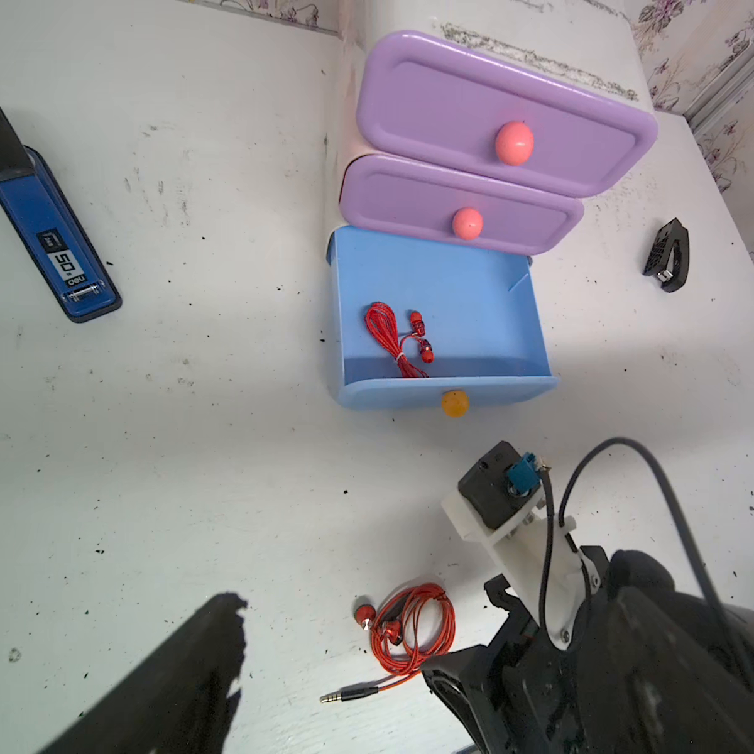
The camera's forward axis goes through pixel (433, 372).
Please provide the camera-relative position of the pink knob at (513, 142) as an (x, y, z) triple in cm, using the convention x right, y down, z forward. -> (5.3, -13.2, 26.1)
